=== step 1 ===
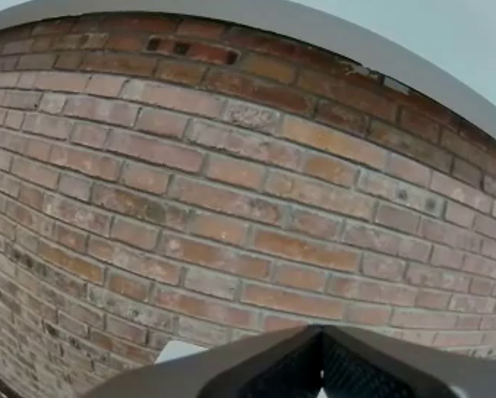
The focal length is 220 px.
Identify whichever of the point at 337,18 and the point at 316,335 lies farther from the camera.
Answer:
The point at 337,18
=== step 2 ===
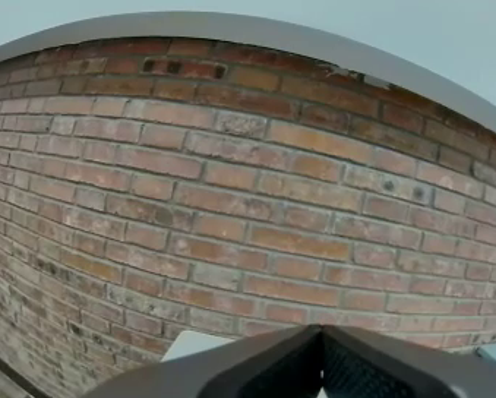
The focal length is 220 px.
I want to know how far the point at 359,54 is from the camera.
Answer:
~13.9 inches
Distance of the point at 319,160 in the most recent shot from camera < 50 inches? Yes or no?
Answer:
Yes
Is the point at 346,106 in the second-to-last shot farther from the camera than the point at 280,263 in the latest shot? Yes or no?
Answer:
No
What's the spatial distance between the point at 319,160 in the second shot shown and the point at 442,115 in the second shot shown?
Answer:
~14.2 inches
